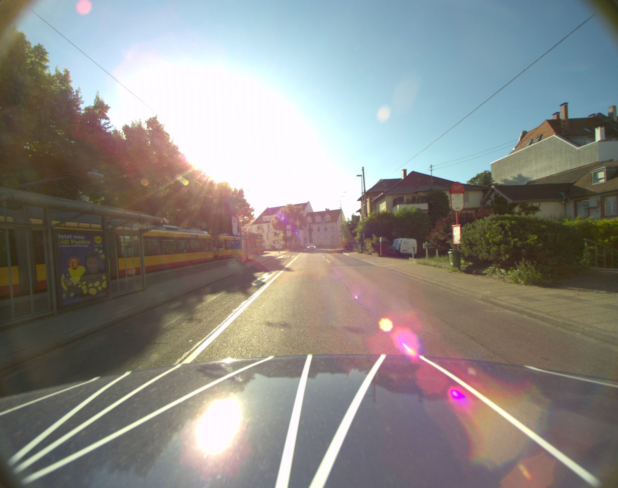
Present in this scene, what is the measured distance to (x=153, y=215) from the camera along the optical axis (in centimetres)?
2077

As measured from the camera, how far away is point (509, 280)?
6447 millimetres

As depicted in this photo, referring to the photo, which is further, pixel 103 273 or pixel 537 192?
pixel 537 192

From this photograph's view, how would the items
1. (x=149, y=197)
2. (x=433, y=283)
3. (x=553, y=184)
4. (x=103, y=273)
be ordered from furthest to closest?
(x=553, y=184) > (x=149, y=197) > (x=433, y=283) > (x=103, y=273)

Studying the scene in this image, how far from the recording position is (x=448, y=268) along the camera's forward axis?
31.5ft

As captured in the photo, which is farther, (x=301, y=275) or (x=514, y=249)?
(x=301, y=275)

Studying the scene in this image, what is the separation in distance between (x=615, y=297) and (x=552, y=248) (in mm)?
1592

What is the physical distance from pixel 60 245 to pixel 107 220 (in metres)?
1.13

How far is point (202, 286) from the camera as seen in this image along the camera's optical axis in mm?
8934

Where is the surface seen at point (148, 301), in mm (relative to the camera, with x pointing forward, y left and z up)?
(6603, 4916, -1681)

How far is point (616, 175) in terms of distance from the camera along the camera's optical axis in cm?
2091

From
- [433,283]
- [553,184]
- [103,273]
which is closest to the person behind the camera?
[103,273]

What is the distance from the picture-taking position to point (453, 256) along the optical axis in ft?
28.0

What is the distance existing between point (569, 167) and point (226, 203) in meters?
47.5

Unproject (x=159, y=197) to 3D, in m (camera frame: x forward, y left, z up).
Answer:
(22.42, 15.56, 5.07)

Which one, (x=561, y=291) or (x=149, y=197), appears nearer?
(x=561, y=291)

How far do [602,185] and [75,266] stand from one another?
38.4m

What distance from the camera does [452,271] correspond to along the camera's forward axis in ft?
29.8

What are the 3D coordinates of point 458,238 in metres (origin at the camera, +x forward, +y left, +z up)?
(8.65, -5.90, 0.32)

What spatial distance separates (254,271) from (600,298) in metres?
13.2

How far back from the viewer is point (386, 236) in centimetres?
2388

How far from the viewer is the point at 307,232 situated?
76964 mm

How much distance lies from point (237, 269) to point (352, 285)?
29.6 ft
